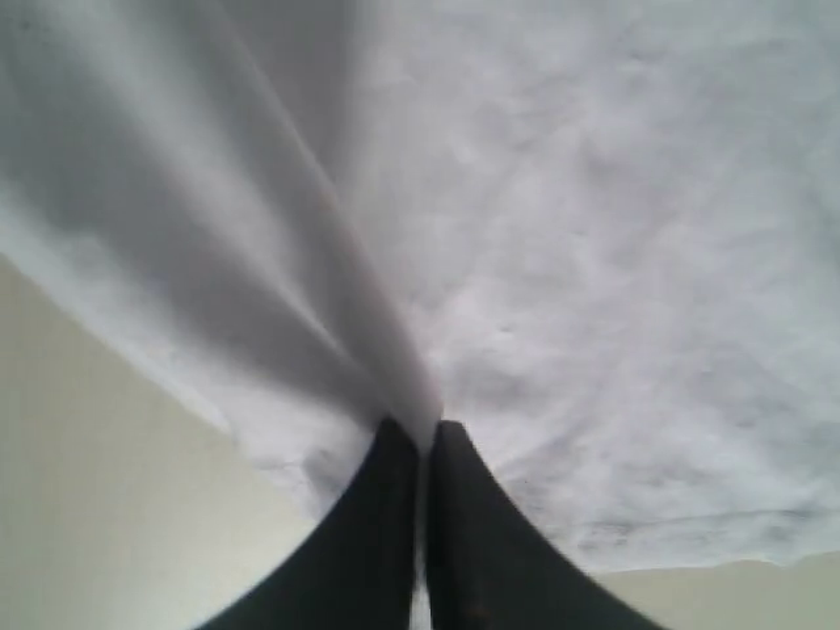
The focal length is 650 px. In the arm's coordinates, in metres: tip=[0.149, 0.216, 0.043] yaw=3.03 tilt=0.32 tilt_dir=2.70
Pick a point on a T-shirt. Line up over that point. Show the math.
T-shirt: at (591, 261)
Going straight down, the gripper lands at: (362, 341)
Offset right in the image ~ 0.065 m
Offset up in the image ~ 0.013 m
Image right, in the arm's axes = (cos(yaw), sin(yaw)) = (cos(3.03), sin(3.03)) = (-0.994, 0.111)
Image up, in the arm's axes = (-sin(yaw), cos(yaw)) = (-0.111, -0.994)
Move = offset right * image right + offset up * image up = 0.065 * (-0.994, 0.111) + 0.013 * (-0.111, -0.994) = (-0.066, -0.006) m
Target = tip + move = (0.149, 0.216) + (-0.066, -0.006) = (0.083, 0.210) m
Length of the move = sqrt((-0.066)**2 + (-0.006)**2) = 0.066 m
Lined up before moving (within 0.02 m)? 0.066 >= 0.02, so no
